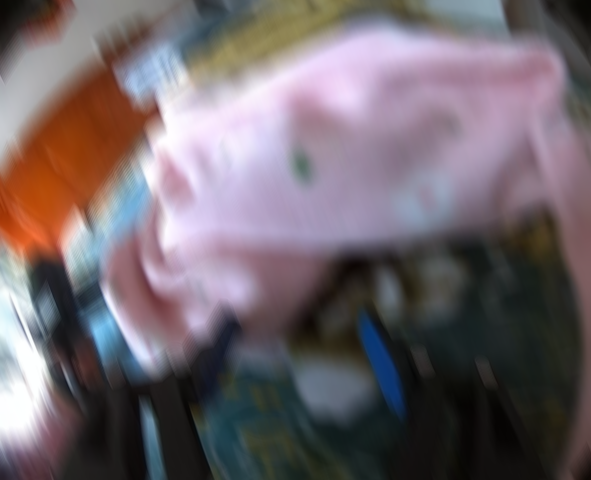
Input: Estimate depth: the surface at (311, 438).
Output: 0.097 m
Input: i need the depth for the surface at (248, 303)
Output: 0.121 m
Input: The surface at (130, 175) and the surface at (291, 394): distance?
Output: 0.957 m
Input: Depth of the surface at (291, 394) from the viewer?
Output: 0.118 m
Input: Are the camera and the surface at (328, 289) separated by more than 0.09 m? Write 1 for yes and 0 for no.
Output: 1
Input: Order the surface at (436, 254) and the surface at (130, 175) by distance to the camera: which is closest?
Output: The surface at (436, 254)
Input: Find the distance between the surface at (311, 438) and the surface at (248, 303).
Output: 0.089 m
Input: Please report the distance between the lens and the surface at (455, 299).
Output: 0.108 m
